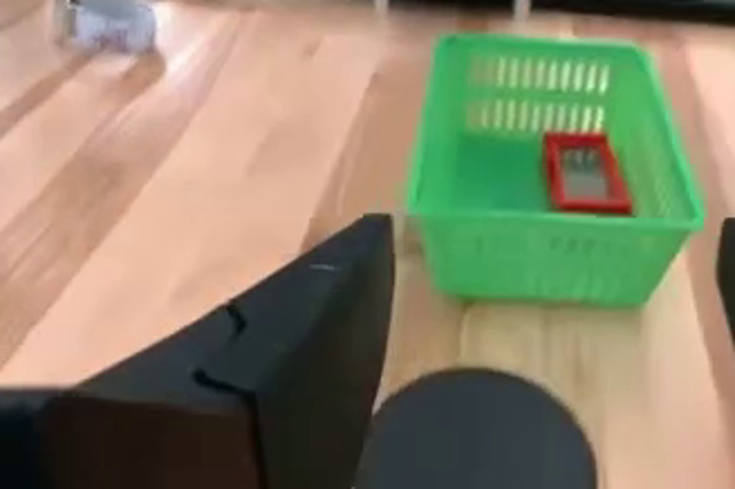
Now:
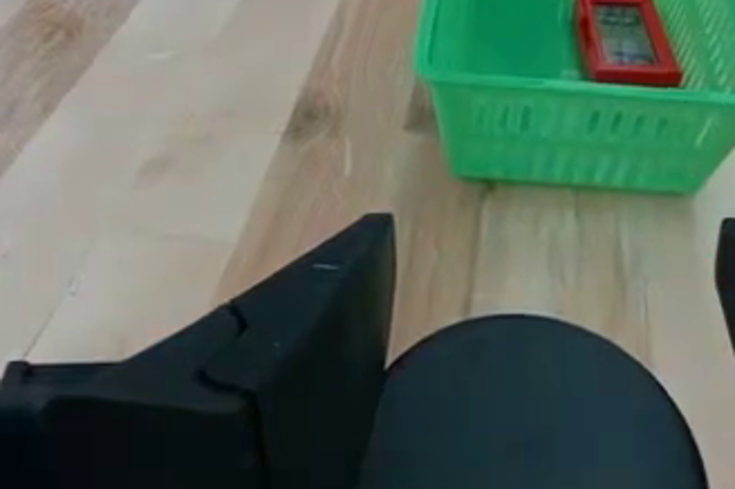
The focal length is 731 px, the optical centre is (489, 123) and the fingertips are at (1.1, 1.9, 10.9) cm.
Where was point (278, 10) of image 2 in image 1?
[291, 155]
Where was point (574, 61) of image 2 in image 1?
[542, 196]
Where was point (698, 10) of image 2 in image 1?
[643, 150]
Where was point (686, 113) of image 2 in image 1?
[627, 236]
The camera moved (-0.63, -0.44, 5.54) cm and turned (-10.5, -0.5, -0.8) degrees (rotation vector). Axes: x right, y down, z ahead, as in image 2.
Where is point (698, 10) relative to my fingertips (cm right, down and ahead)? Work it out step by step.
Match in image 1: (643, 150)
Lens distortion: small
Corrected for the turn = (643, 150) rotated by (10.5, 0.5, 0.8) degrees = (652, 17)
Parallax in x = 652 - 698 = -46 px
Pixels from centre = 652 - 489 = 163 px
Depth = (focal length * move right - pixels from centre * move ahead) / parallax = (731 * (-0.63) - 163 * 5.54) / (-46) = (-460.53 - 903.02) / (-46) = -1363.55 / (-46) = 29.6 cm
Right of the camera = (x - centre x) * depth / focal length = (698 - 489) * 29.6 / 731 = 8.5 cm
Down from the camera = (y - centre y) * depth / focal length = (10 - 123) * 29.6 / 731 = -4.6 cm
From the fingertips = (right, down, depth) - fingertips = (8.5, -4.6, 29.6) - (1.1, 1.9, 10.9) = (7.4, -6.5, 18.7) cm
Would the fingertips close on that exact spot? no
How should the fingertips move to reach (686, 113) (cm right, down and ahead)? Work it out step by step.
Match in image 1: (627, 236)
Lens distortion: small
Corrected for the turn = (627, 236) rotated by (10.5, 0.5, 0.8) degrees = (631, 103)
Parallax in x = 631 - 686 = -55 px
Pixels from centre = 631 - 489 = 142 px
Depth = (focal length * move right - pixels from centre * move ahead) / parallax = (731 * (-0.63) - 142 * 5.54) / (-55) = (-460.53 - 786.68) / (-55) = -1247.21 / (-55) = 22.7 cm
Right of the camera = (x - centre x) * depth / focal length = (686 - 489) * 22.7 / 731 = 6.1 cm
Down from the camera = (y - centre y) * depth / focal length = (113 - 123) * 22.7 / 731 = -0.3 cm
From the fingertips = (right, down, depth) - fingertips = (6.1, -0.3, 22.7) - (1.1, 1.9, 10.9) = (5.0, -2.2, 11.8) cm
Would the fingertips close on that exact spot? no
